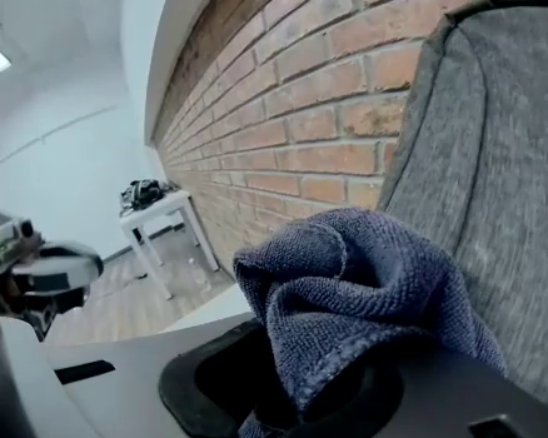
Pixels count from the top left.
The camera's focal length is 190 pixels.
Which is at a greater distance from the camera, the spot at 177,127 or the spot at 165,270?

spot at 165,270

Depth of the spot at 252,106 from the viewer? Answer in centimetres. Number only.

41.2

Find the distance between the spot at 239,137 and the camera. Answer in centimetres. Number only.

51.0

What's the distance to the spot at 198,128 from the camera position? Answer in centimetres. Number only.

74.6

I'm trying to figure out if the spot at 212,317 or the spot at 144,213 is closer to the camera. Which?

spot at 212,317

